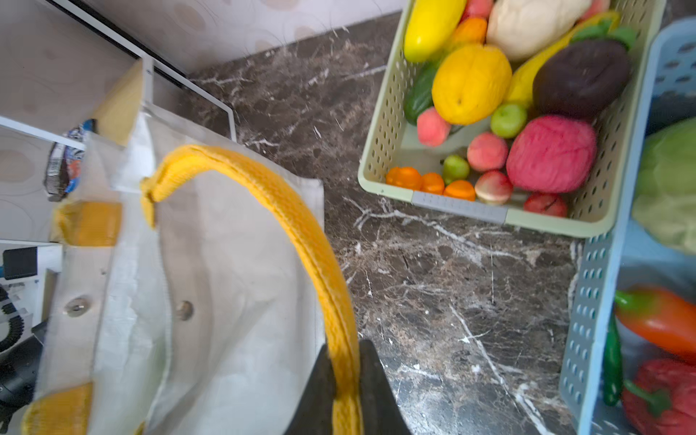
How far does the camera sit from point (426, 355)?
Answer:
The range from the camera to point (426, 355) is 11.0 inches.
How far apart are point (406, 277) and point (502, 347) in real space, point to point?
Answer:
The straight-line distance between point (406, 277) and point (502, 347) is 4.6 inches.
Depth to point (549, 179), please.
Answer:
From where the picture was taken, point (549, 179) is about 8.3 inches away.
How far apart are point (435, 33) and point (486, 397) in real space, point to point?
Answer:
The straight-line distance between point (435, 33) and point (486, 397) is 14.4 inches.
Would you say point (502, 59) lies more than 4 inches from where the camera is?
Answer:
Yes.
